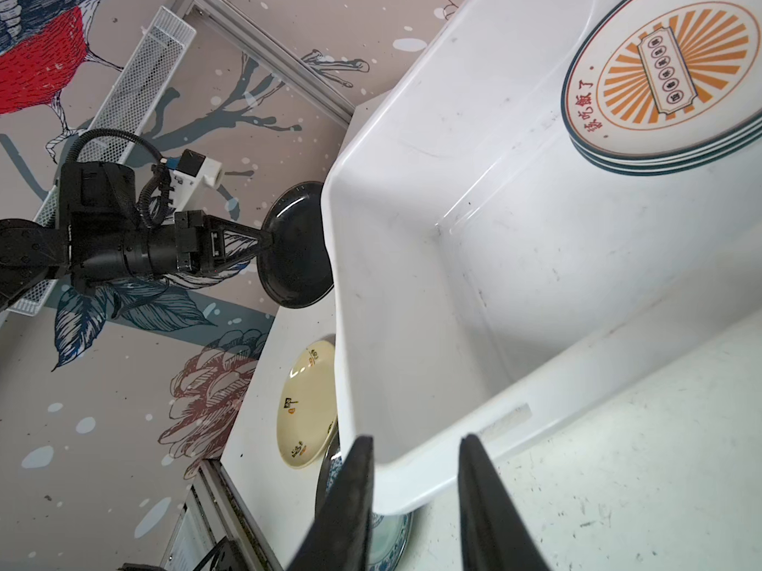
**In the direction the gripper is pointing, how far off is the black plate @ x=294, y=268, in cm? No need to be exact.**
around 35 cm

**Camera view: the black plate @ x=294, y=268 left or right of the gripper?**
left

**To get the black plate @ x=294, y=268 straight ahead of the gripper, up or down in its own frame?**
down

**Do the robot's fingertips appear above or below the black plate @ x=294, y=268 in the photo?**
below

